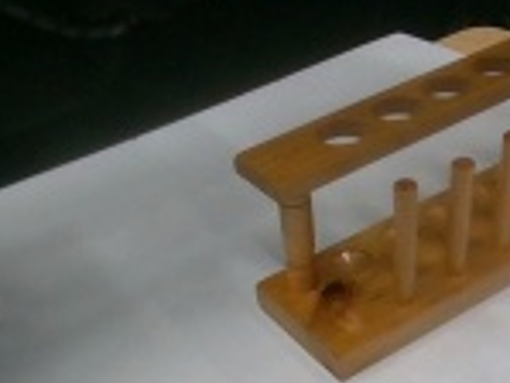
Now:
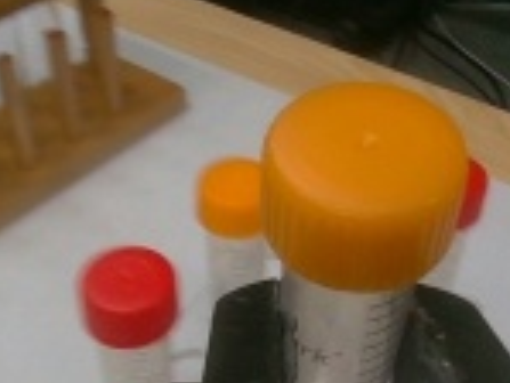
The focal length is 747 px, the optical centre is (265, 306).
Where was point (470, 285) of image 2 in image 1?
out of view
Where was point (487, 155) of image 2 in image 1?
out of view
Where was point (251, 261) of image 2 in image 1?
out of view
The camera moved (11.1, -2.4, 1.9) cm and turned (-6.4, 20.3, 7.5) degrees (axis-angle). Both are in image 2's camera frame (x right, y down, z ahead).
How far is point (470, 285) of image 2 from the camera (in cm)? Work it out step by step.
Same point in image 1: out of view, so can't triangulate
Depth ≈ 33.8 cm
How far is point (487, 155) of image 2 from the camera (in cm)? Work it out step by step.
Same point in image 1: out of view, so can't triangulate
Depth ≈ 44.0 cm
